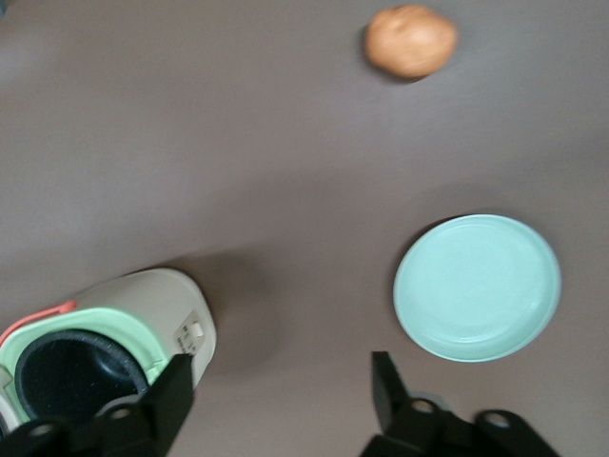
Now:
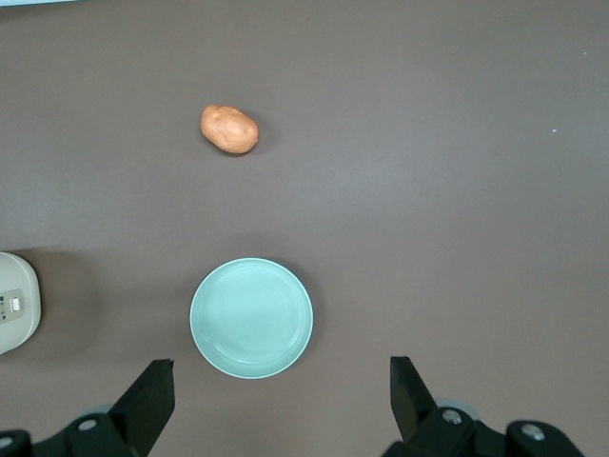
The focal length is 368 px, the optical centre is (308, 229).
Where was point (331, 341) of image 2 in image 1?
[578, 299]
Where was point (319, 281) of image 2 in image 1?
[555, 227]
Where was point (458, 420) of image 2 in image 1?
on the gripper
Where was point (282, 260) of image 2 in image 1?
[501, 210]
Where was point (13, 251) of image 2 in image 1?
[164, 264]
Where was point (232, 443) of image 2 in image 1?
hidden
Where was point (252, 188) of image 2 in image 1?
[448, 120]
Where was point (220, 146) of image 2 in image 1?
[403, 69]
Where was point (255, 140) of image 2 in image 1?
[454, 48]
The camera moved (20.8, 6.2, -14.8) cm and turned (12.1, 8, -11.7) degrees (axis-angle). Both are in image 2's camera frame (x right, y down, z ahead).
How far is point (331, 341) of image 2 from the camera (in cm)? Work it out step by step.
In image 1: (578, 299)
Lens distortion: small
Without the rotation = (578, 299) rotated by (-12.1, -8, 11.7) degrees = (496, 423)
Parallax in x = 496 - 331 = 165 px
Pixels from centre = 496 - 308 = 188 px
Depth = (focal length × move right - pixels from centre × move ahead) / parallax = (368 × 20.8 - 188 × (-14.8)) / 165 = (7654.4 - (-2782.4)) / 165 = 10436.8 / 165 = 63.3 cm
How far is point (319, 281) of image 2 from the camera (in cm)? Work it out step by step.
In image 1: (555, 227)
Lens distortion: small
Without the rotation = (555, 227) rotated by (-12.1, -8, 11.7) degrees = (481, 346)
Parallax in x = 481 - 319 = 162 px
Pixels from centre = 481 - 308 = 173 px
Depth = (focal length × move right - pixels from centre × move ahead) / parallax = (368 × 20.8 - 173 × (-14.8)) / 162 = (7654.4 - (-2560.4)) / 162 = 10214.8 / 162 = 63.1 cm
